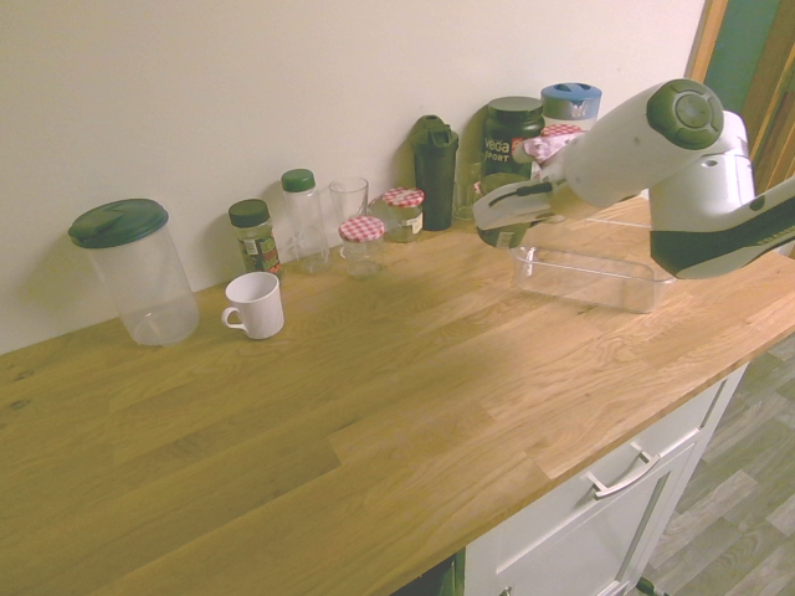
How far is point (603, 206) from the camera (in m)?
0.551
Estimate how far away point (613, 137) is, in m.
0.473
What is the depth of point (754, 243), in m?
0.453
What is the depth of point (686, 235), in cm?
48.7
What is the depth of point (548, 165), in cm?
58.1
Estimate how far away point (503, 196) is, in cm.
56.4
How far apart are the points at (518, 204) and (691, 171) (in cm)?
17.6
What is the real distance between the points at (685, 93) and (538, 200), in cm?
18.4
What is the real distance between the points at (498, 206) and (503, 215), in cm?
1.2
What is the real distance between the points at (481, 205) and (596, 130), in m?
0.163
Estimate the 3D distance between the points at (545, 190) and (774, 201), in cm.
21.9
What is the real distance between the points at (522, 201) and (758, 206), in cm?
22.8
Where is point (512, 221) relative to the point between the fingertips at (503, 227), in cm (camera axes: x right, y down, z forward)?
-1.8, 1.1, -13.2
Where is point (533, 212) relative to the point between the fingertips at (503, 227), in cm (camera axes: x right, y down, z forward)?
0.7, 0.2, -14.3
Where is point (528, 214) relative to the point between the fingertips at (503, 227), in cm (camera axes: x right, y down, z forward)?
0.0, 0.4, -14.6
